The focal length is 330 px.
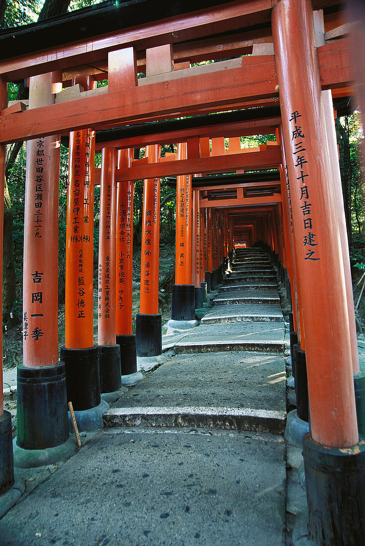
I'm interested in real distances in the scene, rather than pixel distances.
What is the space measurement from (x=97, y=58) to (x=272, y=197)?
812cm

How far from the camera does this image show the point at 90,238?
3.81 m

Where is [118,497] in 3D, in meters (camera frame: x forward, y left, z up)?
(2.41, 0.47, -1.64)

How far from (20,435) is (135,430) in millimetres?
1107

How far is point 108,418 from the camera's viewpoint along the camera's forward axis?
3.64 meters

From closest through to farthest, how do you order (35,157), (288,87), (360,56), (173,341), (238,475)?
(360,56) → (288,87) → (238,475) → (35,157) → (173,341)

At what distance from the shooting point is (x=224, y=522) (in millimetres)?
2104

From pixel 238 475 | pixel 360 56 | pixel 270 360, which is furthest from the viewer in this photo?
pixel 270 360

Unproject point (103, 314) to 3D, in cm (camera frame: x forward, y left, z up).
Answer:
(445, 107, -57)

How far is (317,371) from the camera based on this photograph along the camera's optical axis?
76.1 inches

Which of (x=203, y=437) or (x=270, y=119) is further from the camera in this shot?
(x=270, y=119)

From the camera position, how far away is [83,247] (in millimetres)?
3738

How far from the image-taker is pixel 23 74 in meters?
2.84

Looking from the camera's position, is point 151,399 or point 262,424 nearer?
point 262,424

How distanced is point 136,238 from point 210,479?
18.2 m

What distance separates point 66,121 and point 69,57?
531mm

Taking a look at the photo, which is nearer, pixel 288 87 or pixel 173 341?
pixel 288 87

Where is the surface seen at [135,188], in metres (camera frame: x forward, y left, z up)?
(19.72, 2.79, 5.06)

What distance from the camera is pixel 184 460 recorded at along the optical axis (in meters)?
2.82

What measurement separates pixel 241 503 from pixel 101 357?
8.40 ft

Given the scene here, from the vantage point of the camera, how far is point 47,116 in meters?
2.66

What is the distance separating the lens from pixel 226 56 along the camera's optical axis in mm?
3143

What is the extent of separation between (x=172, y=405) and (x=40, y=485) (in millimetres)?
1490
